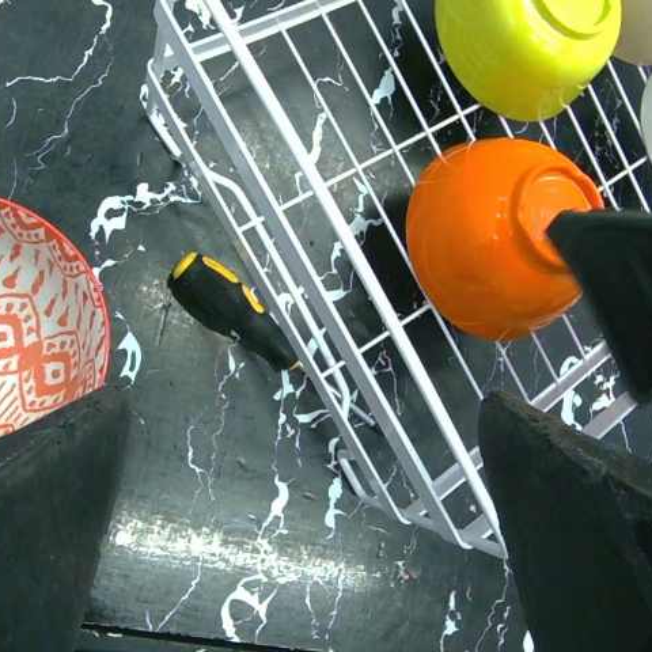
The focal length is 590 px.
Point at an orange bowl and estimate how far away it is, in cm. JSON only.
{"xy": [496, 189], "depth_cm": 29.3}
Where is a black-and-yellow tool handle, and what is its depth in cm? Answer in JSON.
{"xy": [212, 292], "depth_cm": 30.4}
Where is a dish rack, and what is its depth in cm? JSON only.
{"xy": [276, 223], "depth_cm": 23.3}
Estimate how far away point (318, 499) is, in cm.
34.1
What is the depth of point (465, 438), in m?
0.379
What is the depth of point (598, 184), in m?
0.438
